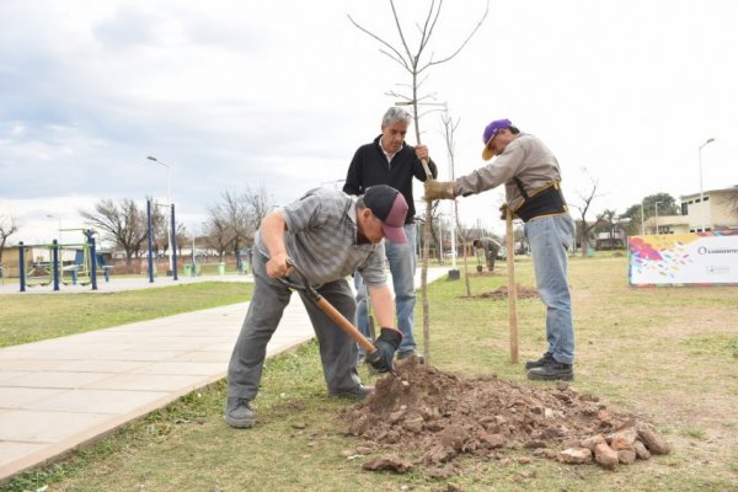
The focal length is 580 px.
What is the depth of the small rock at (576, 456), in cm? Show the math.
Edge pixels: (556, 455), (592, 455)
Actual size ≈ 16.0 cm
Size in the image = 592 - 556 = 36 px
Depth = focal length × actual size / size in the image = 580 × 16.0 / 36 = 257.8 cm
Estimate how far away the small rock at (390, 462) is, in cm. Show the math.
Edge pixels: (363, 463), (411, 467)
Actual size ≈ 21.6 cm
Size in the image = √((411 - 363)² + (467 - 463)²) = 48 px
Depth = focal length × actual size / size in the image = 580 × 21.6 / 48 = 261.0 cm
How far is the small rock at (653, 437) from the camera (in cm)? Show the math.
Edge pixels: (637, 425), (668, 453)
Actual size ≈ 19.3 cm
Size in the image = √((668 - 637)² + (453 - 425)²) = 42 px
Depth = focal length × actual size / size in the image = 580 × 19.3 / 42 = 266.5 cm
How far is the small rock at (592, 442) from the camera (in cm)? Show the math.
Edge pixels: (580, 446), (604, 438)
Actual size ≈ 11.8 cm
Size in the image = √((604 - 580)² + (446 - 438)²) = 25 px
Depth = focal length × actual size / size in the image = 580 × 11.8 / 25 = 273.8 cm
